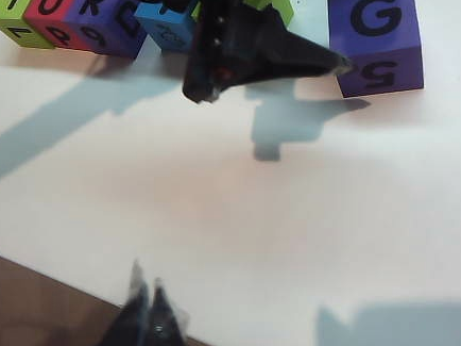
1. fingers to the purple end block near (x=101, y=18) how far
13.0 in, roughly.
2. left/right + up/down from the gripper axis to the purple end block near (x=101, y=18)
It's 2.9 in to the left and 2.6 in down in the gripper's frame.
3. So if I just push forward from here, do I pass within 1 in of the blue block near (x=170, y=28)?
No.
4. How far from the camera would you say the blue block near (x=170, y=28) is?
The depth is 14.8 in.
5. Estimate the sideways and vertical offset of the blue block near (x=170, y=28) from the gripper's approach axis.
In the gripper's own frame, pointing the fingers straight at the blue block near (x=170, y=28) calls for a shift of 0.6 in to the left and 2.5 in down.
